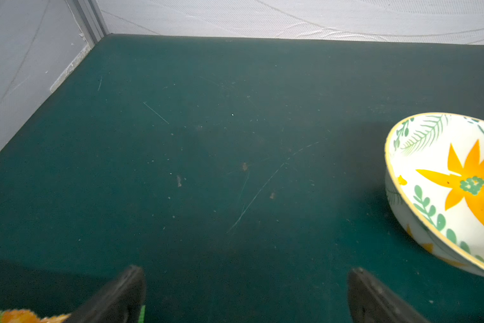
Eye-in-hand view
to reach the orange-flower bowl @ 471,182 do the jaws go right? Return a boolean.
True
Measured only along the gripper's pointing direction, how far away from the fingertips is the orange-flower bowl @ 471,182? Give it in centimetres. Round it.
9 centimeters.
